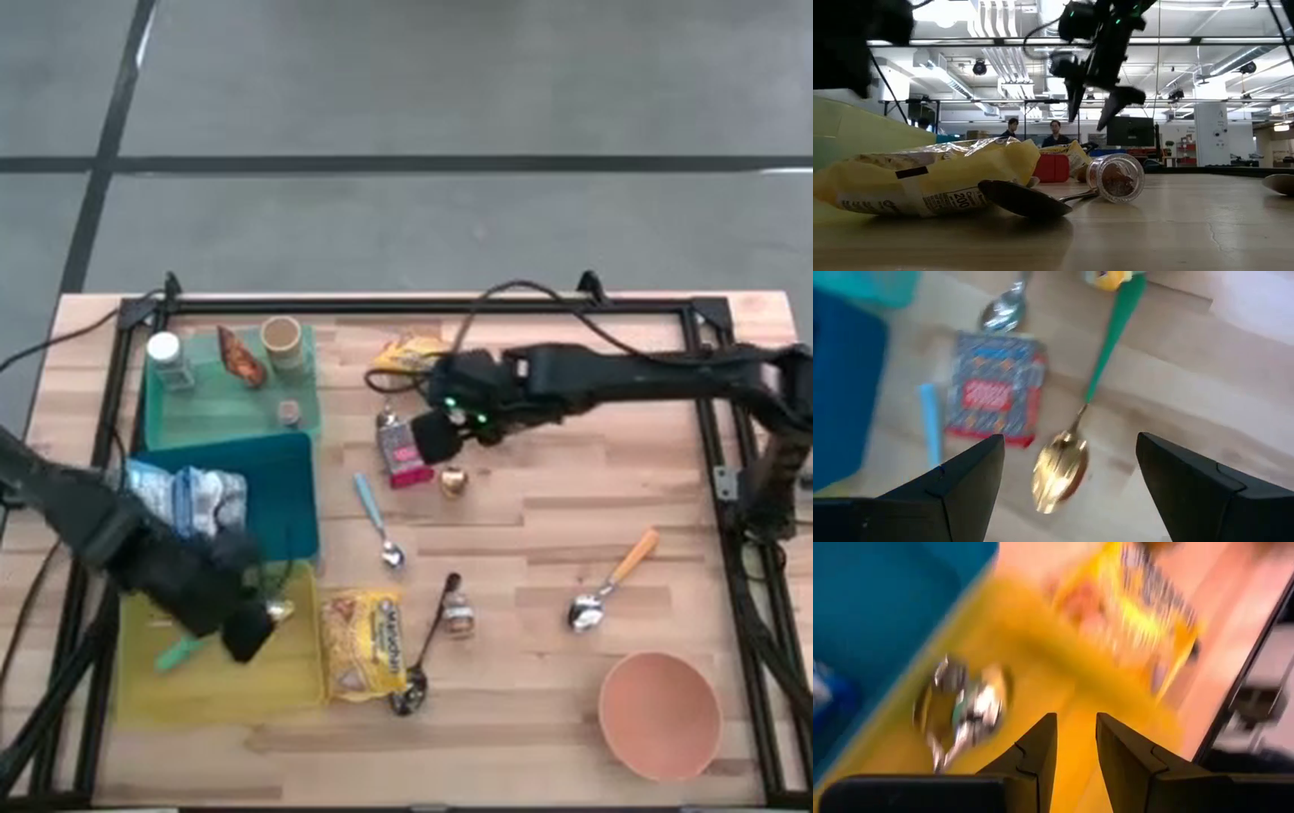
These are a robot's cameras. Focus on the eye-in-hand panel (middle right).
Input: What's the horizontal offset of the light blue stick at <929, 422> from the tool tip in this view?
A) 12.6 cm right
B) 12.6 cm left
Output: B) 12.6 cm left
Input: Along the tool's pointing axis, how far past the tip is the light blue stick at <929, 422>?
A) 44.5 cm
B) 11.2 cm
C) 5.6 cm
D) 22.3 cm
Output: B) 11.2 cm
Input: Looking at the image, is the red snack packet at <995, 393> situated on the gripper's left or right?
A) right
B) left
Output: B) left
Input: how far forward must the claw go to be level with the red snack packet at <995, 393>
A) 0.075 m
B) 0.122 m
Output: A) 0.075 m
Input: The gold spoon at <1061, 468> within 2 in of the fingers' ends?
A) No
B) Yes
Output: A) No
